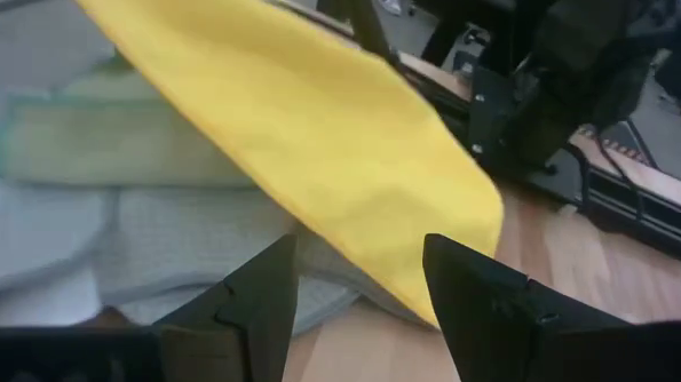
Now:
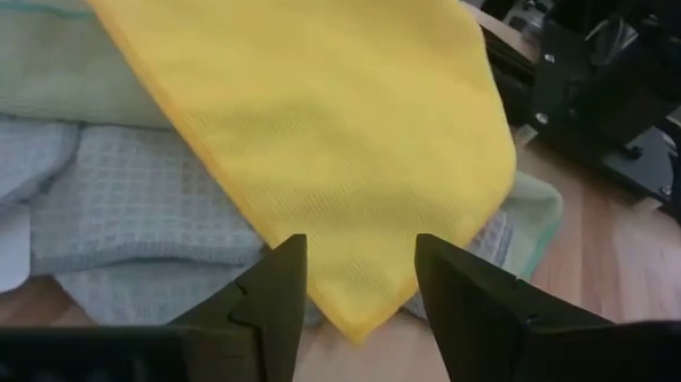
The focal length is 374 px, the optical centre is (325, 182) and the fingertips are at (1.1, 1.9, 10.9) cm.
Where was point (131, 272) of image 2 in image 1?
[176, 298]
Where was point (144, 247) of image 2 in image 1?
[186, 277]
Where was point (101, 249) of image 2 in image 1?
[152, 282]
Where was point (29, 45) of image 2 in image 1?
[73, 130]
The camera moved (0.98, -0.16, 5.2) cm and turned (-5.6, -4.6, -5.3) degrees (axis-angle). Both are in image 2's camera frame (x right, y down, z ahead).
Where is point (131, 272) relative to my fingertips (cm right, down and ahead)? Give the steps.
In image 1: (176, 298)
Lens distortion: small
With the camera's turn undone = (176, 298) rotated by (5.6, 4.6, 5.3) degrees = (205, 244)
Shift in x = 205 − 131 = 74 px
Pixels from centre = 205 − 325 = -120 px
Depth = (focal length × move right − pixels from centre × move ahead) / shift = (374 × 0.98 − (-120) × 5.2) / 74 = (366.52 − (-624)) / 74 = 990.52 / 74 = 13.4 cm
Right of the camera = (x − centre x) × depth / focal length = (131 − 325) × 13.4 / 374 = -7.0 cm
Down from the camera = (y − centre y) × depth / focal length = (272 − 182) × 13.4 / 374 = 3.2 cm
Offset = (right, down, depth) − fingertips = (-7.0, 3.2, 13.4) − (1.1, 1.9, 10.9) = (-8.1, 1.3, 2.5) cm
If I closed now, would that point be between the fingertips? no
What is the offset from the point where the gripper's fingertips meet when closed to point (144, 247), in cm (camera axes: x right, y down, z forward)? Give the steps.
In image 1: (186, 277)
Lens distortion: small
With the camera's turn undone = (186, 277) rotated by (5.6, 4.6, 5.3) degrees = (215, 226)
Shift in x = 215 − 144 = 71 px
Pixels from centre = 215 − 325 = -110 px
Depth = (focal length × move right − pixels from centre × move ahead) / shift = (374 × 0.98 − (-110) × 5.2) / 71 = (366.52 − (-572)) / 71 = 938.52 / 71 = 13.2 cm
Right of the camera = (x − centre x) × depth / focal length = (144 − 325) × 13.2 / 374 = -6.4 cm
Down from the camera = (y − centre y) × depth / focal length = (247 − 182) × 13.2 / 374 = 2.3 cm
Offset = (right, down, depth) − fingertips = (-6.4, 2.3, 13.2) − (1.1, 1.9, 10.9) = (-7.5, 0.4, 2.3) cm
If I closed now, would that point be between the fingertips? no
